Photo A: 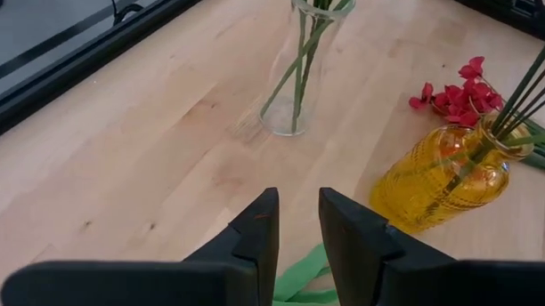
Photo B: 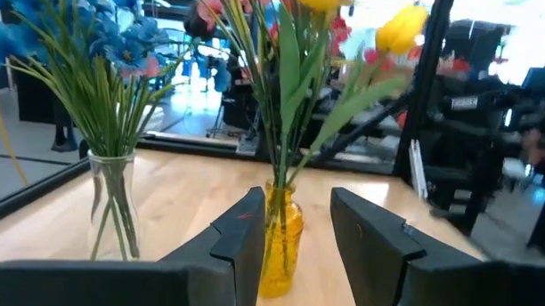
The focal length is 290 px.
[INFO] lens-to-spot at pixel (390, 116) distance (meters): 0.742
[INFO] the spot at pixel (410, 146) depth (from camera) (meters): 0.747
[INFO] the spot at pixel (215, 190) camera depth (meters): 0.574
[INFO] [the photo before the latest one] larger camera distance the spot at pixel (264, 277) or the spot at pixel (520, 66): spot at pixel (520, 66)
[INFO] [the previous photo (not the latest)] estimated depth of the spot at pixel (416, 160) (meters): 0.232
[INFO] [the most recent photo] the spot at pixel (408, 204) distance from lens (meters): 0.620
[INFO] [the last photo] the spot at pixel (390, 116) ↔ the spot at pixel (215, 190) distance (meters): 0.480
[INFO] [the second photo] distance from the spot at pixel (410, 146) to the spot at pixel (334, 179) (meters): 0.226
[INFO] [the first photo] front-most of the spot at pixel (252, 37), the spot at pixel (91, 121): spot at pixel (91, 121)
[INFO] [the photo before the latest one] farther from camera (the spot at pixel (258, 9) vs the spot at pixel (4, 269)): spot at pixel (258, 9)
